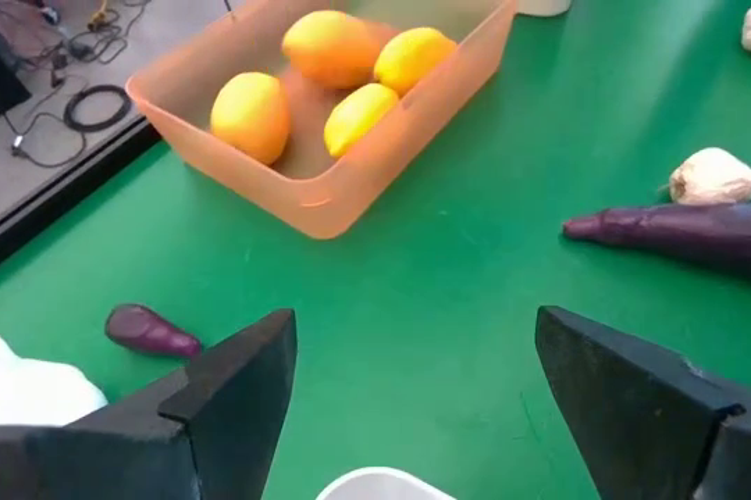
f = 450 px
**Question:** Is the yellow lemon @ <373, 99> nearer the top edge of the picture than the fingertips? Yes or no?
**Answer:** yes

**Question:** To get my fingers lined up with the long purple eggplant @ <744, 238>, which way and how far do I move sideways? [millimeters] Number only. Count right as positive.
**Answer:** 185

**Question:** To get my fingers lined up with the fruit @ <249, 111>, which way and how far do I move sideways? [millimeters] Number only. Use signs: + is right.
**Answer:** -96

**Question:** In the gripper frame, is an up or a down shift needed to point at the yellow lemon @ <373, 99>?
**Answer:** up

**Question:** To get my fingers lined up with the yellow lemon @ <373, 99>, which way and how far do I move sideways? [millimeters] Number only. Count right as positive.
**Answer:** -10

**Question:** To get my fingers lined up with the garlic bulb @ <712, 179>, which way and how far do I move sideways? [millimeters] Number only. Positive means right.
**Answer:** 186

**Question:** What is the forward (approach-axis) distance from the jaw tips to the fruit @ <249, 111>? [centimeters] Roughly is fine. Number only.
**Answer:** 23

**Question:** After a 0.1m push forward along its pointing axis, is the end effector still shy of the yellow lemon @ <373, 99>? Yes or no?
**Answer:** yes

